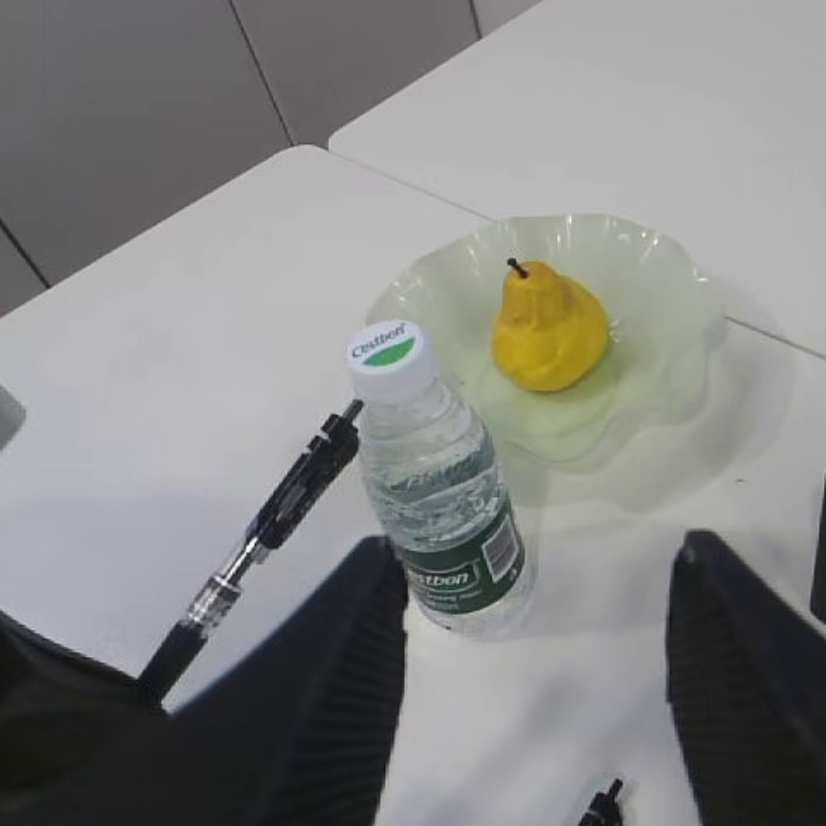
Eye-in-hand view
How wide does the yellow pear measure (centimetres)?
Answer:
~6.9 cm
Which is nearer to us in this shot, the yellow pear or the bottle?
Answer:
the bottle
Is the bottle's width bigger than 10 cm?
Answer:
no
